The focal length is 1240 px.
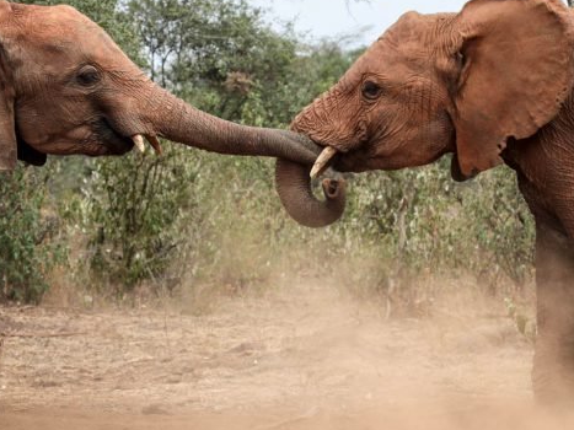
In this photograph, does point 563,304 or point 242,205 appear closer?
point 563,304

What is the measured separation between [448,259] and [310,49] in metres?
14.3

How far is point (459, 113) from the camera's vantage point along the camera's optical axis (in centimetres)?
717

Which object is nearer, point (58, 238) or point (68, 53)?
point (68, 53)

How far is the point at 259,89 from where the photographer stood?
74.5 ft

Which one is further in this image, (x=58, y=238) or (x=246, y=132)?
(x=58, y=238)

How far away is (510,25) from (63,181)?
49.8 feet

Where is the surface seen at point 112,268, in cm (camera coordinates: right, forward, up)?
(-187, 1348, -57)

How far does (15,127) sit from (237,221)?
21.5ft

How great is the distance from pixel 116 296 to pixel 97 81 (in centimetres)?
614

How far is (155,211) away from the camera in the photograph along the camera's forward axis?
13.4m

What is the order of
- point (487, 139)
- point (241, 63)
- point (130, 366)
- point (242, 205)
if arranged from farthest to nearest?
point (241, 63) → point (242, 205) → point (130, 366) → point (487, 139)

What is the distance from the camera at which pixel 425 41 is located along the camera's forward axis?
7.30m

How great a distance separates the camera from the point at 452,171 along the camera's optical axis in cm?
749

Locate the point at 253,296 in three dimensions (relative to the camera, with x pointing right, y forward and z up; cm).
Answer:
(-37, 1389, -91)

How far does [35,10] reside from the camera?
7694mm

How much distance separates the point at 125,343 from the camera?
11237 mm

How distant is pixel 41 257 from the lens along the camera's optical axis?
1325 centimetres

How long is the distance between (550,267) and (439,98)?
118 centimetres

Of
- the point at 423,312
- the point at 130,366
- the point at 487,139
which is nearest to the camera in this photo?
the point at 487,139

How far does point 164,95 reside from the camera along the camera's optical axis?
775cm

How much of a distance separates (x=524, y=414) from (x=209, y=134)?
2590mm

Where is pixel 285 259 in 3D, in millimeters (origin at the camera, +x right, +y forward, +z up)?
(-12, 14091, -506)
